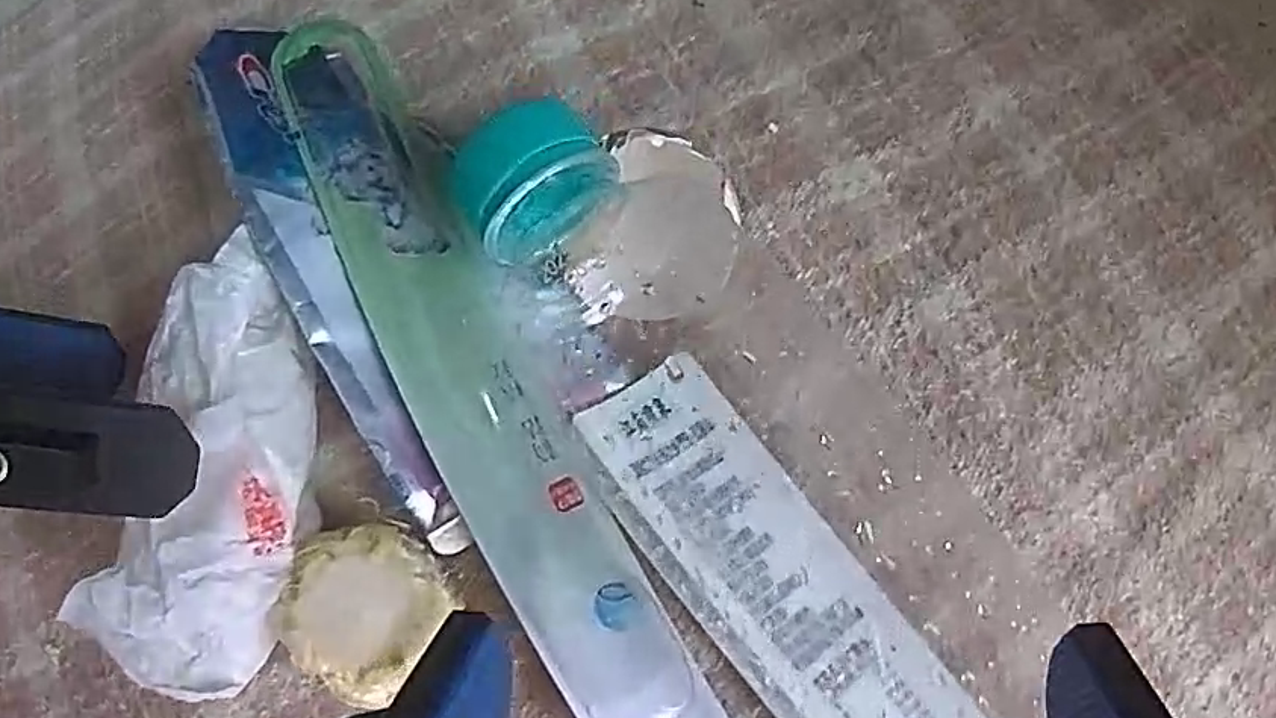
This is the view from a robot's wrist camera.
**Question:** Going by the image alone, is the teal cap located at column 527, row 190 on the right or the left of the bottle?
**Answer:** left

**Question:** Does the teal cap located at column 527, row 190 stay within the width that fits between gripper fingers opened to 0.8 inches? Write 1 for yes and 0 for no.
**Answer:** 0

**Question:** in the photo, does the teal cap located at column 527, row 190 have to go down or up to get to the bottle?
**Answer:** down

